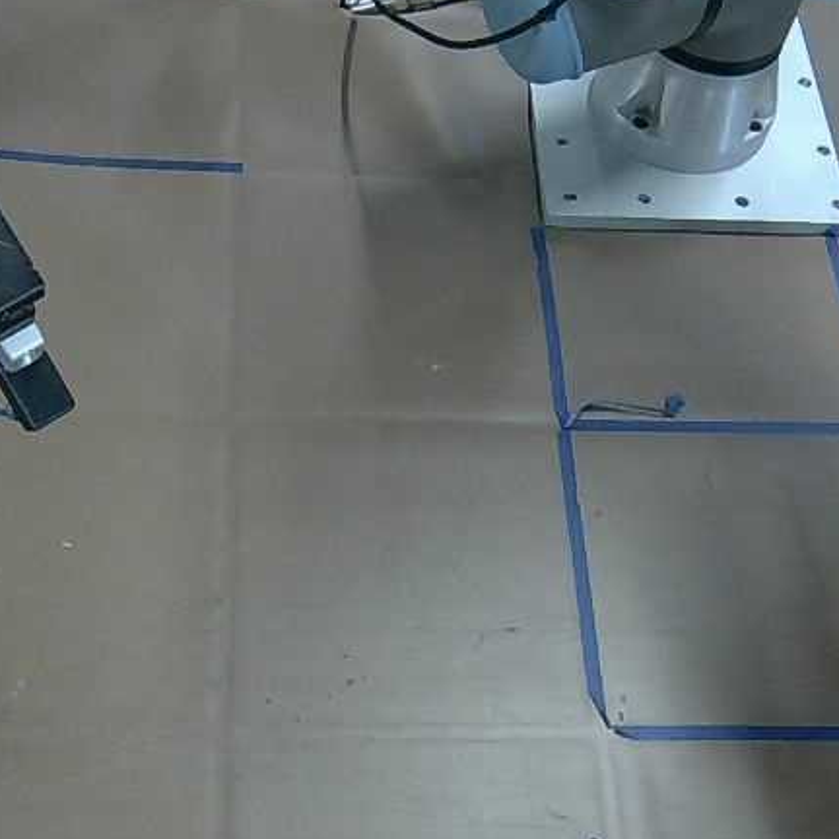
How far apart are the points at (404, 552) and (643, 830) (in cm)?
23.9
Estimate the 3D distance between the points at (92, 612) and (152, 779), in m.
0.12
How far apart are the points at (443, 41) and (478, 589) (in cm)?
50.6
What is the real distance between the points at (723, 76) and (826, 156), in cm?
14.3
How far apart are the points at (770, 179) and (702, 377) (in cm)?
20.6
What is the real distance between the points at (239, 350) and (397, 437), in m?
0.14
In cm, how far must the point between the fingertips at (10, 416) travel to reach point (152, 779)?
33.0
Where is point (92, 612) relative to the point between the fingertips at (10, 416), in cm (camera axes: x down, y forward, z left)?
10.2, 31.7, 2.2
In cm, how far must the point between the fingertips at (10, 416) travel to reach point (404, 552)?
40.0
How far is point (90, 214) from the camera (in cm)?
105.3
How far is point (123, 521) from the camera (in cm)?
92.8
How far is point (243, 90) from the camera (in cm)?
114.1
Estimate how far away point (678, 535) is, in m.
0.94
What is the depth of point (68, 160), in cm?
108.9
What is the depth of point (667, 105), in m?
1.06
